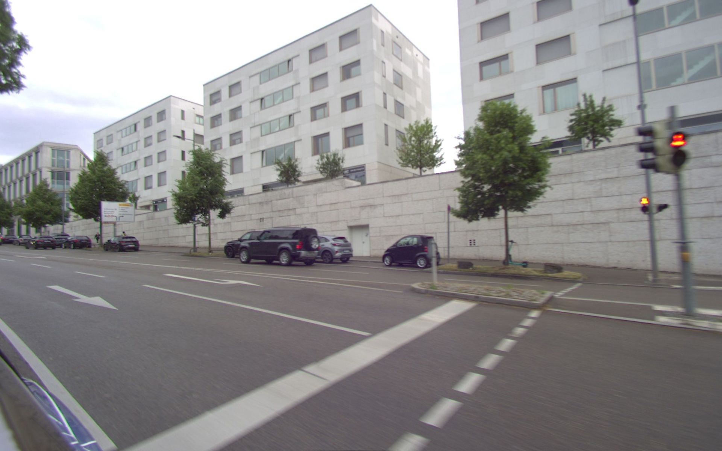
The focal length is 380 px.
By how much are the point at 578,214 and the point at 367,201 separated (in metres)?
13.4

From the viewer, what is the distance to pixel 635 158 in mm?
18479

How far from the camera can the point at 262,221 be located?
112 ft

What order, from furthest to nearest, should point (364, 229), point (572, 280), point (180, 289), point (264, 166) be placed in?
1. point (264, 166)
2. point (364, 229)
3. point (572, 280)
4. point (180, 289)

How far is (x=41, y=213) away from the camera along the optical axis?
48.4 m

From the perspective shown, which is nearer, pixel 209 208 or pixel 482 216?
pixel 482 216

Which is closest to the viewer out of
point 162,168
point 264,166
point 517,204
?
point 517,204

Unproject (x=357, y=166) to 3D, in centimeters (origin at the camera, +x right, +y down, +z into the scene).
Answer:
(21, -510, 3411)

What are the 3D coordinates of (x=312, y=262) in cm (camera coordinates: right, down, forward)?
(-206, 179, 1805)

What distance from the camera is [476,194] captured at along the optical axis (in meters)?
16.7

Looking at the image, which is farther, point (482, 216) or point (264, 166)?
point (264, 166)

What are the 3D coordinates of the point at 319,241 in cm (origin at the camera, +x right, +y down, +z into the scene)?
(-174, 80, 1796)

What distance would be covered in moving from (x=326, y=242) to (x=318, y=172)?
551 inches

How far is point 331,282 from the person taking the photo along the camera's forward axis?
11.6 metres

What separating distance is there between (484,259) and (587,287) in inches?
391

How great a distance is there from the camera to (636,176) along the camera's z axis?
1845cm

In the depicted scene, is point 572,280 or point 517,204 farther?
point 517,204

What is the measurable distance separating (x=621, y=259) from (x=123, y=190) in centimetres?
4413

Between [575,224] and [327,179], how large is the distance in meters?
18.8

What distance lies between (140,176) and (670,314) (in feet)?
212

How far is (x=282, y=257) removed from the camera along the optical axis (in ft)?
60.1

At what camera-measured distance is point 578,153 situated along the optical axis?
1986cm

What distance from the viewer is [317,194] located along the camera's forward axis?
1194 inches
